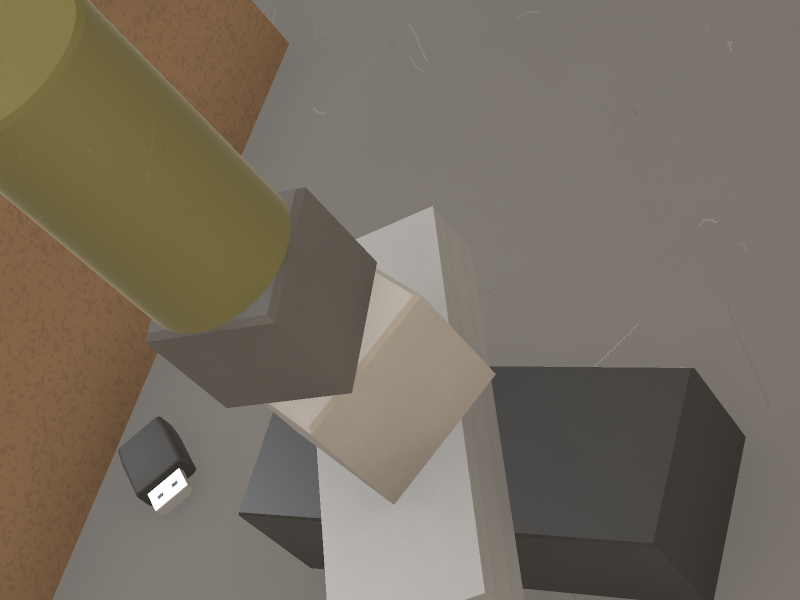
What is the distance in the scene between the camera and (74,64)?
301mm

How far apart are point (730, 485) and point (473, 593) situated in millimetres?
90

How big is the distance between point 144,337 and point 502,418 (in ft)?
0.607

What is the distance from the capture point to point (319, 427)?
376 mm

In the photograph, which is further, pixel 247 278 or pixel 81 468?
pixel 81 468

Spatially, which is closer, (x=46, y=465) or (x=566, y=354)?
(x=566, y=354)

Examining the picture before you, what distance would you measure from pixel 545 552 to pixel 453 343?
0.213ft

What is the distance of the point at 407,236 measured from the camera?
452 millimetres

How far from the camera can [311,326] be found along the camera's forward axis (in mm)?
361

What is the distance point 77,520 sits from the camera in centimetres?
55.0

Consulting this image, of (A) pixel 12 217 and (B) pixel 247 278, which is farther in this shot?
(A) pixel 12 217

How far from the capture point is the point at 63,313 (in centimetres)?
54.1

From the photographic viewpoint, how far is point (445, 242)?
0.451 m

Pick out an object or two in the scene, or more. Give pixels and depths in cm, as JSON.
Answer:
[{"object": "plug", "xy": [158, 465], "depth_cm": 53.5}]

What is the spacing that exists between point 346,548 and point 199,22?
256 mm

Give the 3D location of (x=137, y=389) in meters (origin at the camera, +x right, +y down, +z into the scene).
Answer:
(-0.094, 0.032, 0.571)

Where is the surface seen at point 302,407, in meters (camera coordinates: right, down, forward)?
(-0.023, 0.026, 0.379)

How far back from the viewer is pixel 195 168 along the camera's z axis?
329 mm
